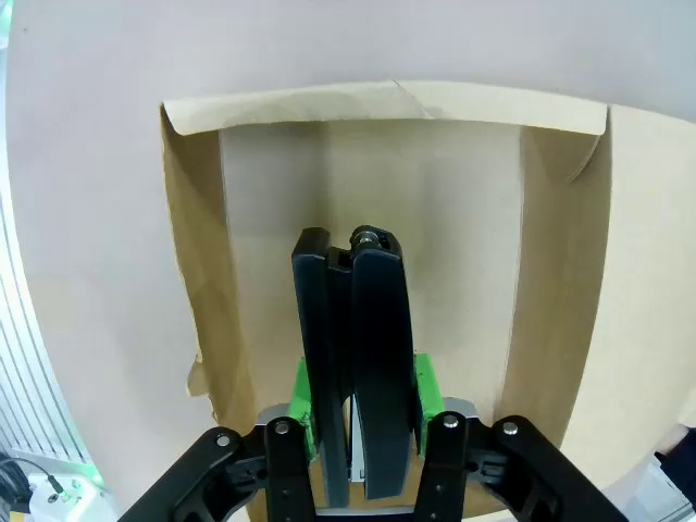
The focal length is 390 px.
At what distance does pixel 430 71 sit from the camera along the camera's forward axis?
0.206 meters

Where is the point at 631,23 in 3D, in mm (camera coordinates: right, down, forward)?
(211, -183, 195)

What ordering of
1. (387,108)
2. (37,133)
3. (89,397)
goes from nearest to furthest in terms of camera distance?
(387,108) < (37,133) < (89,397)

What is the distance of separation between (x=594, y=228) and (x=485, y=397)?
0.521ft

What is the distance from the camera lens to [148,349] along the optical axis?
245 millimetres

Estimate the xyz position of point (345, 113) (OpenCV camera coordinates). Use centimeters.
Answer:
(-0.1, -5.5, 13.2)

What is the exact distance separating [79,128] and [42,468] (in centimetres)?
54.3

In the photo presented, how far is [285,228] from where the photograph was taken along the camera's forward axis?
0.745ft

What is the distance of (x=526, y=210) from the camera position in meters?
0.227

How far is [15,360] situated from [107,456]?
0.266 meters

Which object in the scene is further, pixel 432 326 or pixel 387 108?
pixel 432 326

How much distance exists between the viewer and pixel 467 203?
0.750 ft

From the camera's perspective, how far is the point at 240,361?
0.764 ft

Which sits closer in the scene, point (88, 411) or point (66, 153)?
point (66, 153)

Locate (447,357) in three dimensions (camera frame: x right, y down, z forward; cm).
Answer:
(6.7, 6.0, 25.7)

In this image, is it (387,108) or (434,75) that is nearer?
(387,108)

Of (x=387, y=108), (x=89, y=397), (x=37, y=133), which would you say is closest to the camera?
(x=387, y=108)

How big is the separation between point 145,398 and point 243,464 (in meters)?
0.209

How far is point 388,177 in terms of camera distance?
222 millimetres

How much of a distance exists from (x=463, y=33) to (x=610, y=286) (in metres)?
0.165

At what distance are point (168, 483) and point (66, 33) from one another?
0.900 ft

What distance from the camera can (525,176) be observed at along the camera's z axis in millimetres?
222

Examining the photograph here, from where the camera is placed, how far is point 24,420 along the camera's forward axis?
1.347ft
